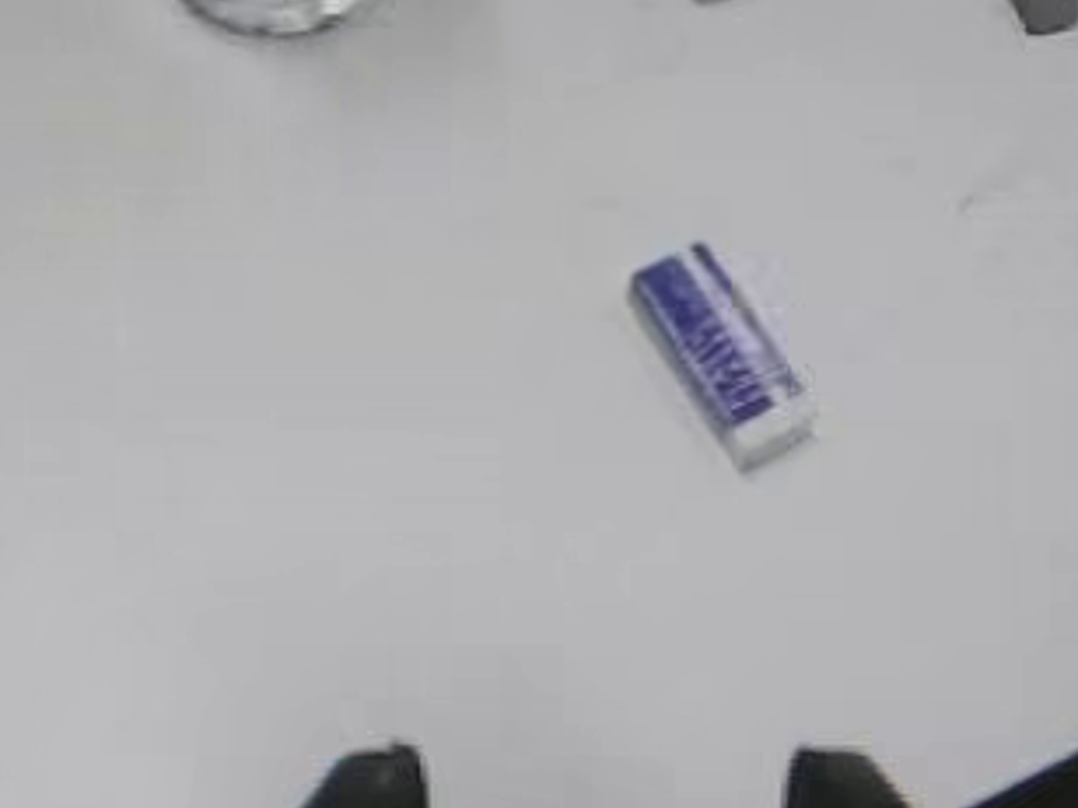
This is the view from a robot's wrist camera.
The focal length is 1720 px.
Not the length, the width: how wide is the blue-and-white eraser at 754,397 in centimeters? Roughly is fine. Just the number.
2

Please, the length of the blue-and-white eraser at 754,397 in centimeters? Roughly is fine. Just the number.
5

